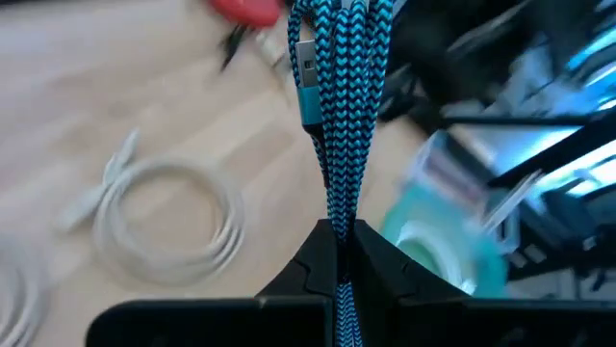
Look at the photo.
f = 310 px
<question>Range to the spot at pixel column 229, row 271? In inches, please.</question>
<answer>13.1 in</answer>
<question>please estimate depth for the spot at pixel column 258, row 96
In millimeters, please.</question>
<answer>493 mm</answer>
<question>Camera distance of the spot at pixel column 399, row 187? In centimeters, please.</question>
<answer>54.5 cm</answer>
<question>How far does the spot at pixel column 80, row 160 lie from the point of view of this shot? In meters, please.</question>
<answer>0.316 m</answer>
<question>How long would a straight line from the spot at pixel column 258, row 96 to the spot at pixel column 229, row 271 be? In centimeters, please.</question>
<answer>27.9 cm</answer>
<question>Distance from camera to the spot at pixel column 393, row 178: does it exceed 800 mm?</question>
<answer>No</answer>
